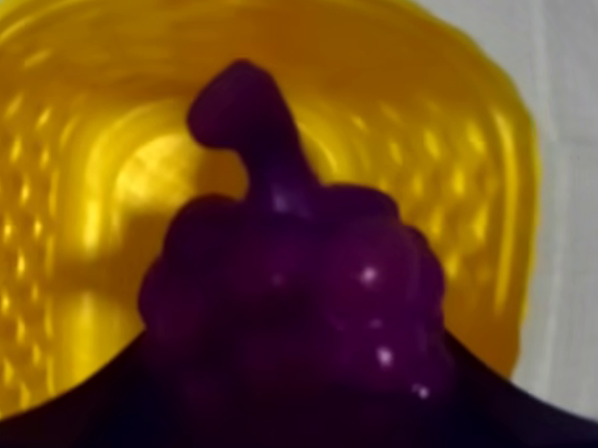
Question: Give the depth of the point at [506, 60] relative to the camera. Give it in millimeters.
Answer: approx. 240 mm

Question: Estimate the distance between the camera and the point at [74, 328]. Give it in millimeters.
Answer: approx. 198 mm

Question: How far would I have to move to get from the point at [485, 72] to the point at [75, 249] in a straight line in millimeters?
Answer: approx. 210 mm

